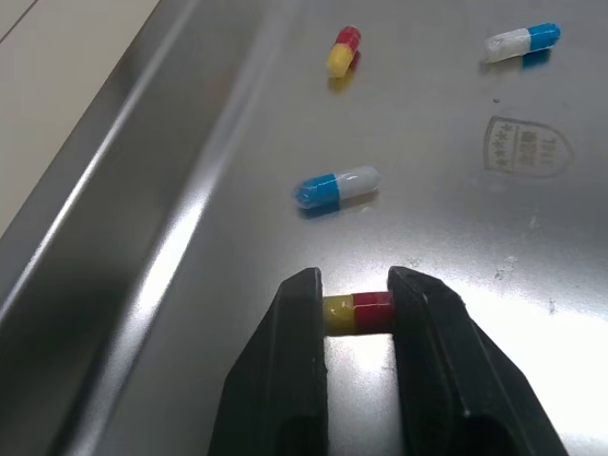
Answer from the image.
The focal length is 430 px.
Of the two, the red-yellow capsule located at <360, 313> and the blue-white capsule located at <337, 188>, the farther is the blue-white capsule.
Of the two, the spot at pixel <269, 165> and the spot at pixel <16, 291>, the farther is the spot at pixel <269, 165>.
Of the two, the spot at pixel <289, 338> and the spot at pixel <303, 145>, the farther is the spot at pixel <303, 145>.
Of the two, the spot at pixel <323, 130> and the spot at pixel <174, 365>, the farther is the spot at pixel <323, 130>.
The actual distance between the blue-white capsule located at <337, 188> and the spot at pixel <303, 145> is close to 25 mm.
